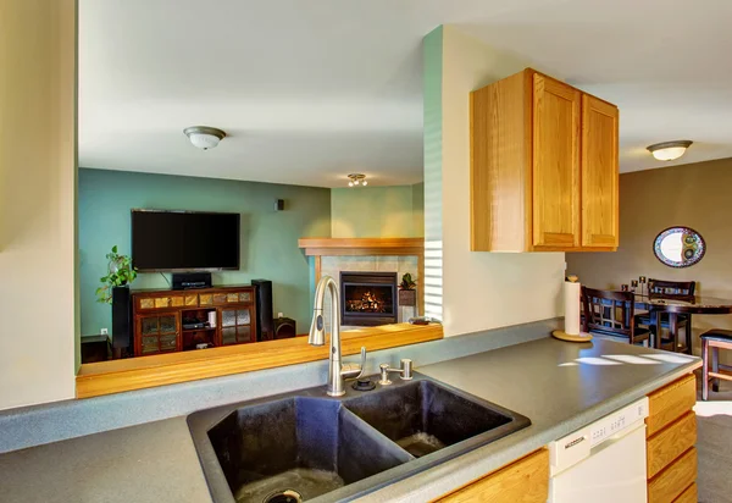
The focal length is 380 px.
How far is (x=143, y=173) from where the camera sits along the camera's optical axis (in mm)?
4969

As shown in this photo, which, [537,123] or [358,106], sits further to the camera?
[358,106]

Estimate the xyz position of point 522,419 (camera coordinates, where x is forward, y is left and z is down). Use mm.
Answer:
(1097, -452, 484)

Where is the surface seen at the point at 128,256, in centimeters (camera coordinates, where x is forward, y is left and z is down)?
(479, 298, 7)

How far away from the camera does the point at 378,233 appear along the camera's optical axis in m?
6.08

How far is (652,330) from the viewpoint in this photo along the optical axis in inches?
148

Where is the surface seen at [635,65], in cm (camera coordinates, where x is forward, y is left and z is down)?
(212, -150, -103)

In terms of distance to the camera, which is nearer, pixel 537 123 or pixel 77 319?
pixel 77 319

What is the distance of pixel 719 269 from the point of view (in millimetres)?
4430

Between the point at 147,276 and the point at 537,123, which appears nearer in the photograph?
the point at 537,123

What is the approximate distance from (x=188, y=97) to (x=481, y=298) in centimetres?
225

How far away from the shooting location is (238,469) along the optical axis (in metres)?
1.12

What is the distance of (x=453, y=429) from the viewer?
4.24ft

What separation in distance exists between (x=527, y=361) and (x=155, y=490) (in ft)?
4.69

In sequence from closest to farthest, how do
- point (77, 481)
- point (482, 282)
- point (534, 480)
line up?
1. point (77, 481)
2. point (534, 480)
3. point (482, 282)

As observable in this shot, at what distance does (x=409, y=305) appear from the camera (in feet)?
17.5

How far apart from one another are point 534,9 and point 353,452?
185 cm

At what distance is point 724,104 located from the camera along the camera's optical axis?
8.91 ft

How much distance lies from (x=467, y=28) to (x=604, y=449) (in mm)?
1772

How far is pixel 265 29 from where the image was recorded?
5.80 ft

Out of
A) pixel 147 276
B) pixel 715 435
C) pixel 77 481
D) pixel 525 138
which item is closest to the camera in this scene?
pixel 77 481

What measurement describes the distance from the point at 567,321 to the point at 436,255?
3.05 feet

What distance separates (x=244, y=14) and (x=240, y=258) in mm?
4262
